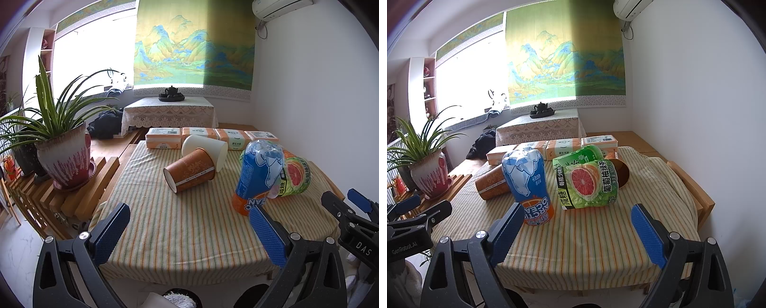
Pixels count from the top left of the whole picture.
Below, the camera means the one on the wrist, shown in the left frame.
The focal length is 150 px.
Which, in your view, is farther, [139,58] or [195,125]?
[139,58]

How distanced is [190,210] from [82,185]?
11.27 inches

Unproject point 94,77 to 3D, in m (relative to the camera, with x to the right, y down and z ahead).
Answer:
(-1.651, -1.441, 1.789)

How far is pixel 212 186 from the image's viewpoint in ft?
1.01

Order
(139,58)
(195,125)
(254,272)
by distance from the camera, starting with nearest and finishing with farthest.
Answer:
(254,272) < (195,125) < (139,58)

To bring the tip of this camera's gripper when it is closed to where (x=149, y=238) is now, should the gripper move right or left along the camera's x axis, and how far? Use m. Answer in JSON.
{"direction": "left", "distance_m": 0.062}

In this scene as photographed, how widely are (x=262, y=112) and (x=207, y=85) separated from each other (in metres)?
0.75

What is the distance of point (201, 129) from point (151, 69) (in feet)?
4.84

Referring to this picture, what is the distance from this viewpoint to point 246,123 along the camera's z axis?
1.86 meters

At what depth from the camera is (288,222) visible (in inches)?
8.51

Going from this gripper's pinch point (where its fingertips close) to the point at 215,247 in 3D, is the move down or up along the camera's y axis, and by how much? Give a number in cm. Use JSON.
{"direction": "down", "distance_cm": 9.4}

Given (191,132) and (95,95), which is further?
(95,95)

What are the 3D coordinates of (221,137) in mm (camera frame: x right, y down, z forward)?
(97, -76, 446)

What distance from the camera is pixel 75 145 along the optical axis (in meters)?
0.25

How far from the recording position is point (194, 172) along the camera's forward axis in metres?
0.27

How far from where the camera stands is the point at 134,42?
125.9 cm

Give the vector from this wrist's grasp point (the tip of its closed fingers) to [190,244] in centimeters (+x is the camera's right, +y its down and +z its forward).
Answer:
(0.0, 8.9, 6.1)

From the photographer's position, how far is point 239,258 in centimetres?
17.0

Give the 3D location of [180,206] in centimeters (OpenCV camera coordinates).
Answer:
(-1.8, 8.3, 25.8)

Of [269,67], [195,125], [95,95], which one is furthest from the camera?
[95,95]

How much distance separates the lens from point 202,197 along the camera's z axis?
0.924 ft

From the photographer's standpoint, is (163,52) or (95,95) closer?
(163,52)

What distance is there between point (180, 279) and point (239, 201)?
0.17 metres

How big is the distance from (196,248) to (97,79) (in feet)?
9.07

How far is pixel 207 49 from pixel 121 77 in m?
1.15

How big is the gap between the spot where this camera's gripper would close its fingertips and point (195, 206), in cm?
13.8

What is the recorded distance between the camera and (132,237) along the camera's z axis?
7.60 inches
